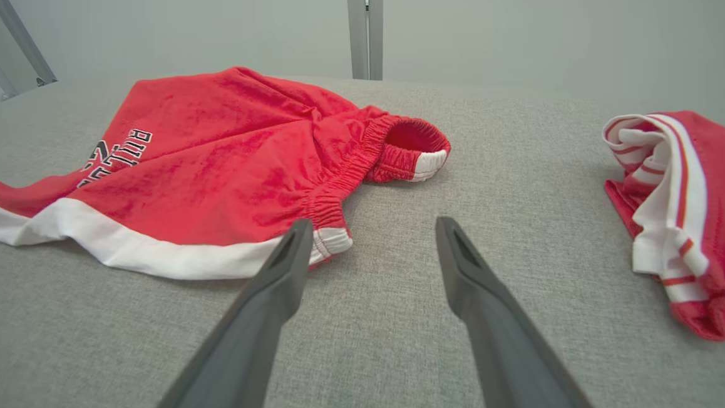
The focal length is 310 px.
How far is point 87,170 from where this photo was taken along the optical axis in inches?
8.48

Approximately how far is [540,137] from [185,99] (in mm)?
303

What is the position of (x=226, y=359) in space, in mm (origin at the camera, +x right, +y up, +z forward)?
(-27, -31, 61)

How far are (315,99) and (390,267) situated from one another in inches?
6.52

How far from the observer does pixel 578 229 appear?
0.199 metres

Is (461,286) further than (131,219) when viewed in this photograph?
No

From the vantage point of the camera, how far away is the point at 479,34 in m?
0.630

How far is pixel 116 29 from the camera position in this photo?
0.764 m

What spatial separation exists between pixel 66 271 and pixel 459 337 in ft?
0.806

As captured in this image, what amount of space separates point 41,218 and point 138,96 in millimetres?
113

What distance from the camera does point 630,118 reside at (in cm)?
19.7

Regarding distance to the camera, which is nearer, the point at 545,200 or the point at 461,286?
the point at 461,286

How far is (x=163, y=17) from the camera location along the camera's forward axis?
2.365 feet

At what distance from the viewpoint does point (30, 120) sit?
360mm

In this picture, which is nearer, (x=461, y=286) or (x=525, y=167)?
(x=461, y=286)

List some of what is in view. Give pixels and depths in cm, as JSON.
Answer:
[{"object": "elastic waistband", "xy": [350, 172], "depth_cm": 21.9}]

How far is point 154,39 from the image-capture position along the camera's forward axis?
0.765m

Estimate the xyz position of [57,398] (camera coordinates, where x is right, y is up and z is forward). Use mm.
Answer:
(-155, -99, 147)
